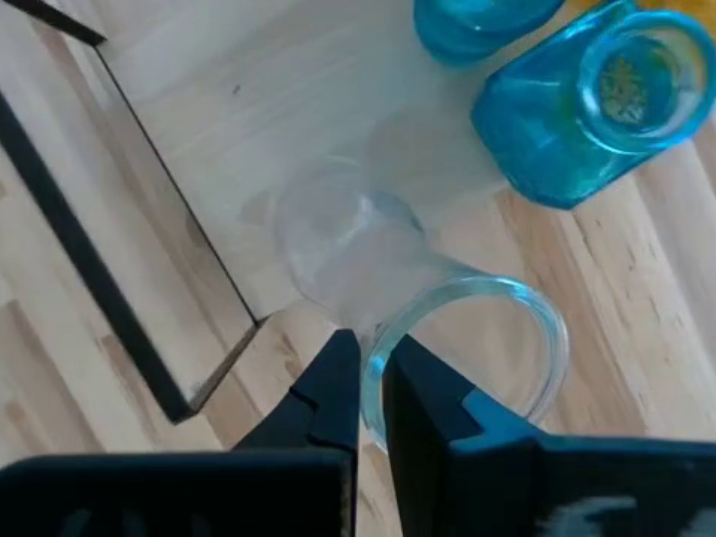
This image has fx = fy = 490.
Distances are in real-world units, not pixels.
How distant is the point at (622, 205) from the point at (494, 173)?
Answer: Roughly 114mm
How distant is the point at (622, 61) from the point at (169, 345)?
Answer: Roughly 328mm
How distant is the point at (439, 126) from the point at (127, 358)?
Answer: Roughly 283mm
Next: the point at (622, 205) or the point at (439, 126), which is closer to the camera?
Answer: The point at (439, 126)
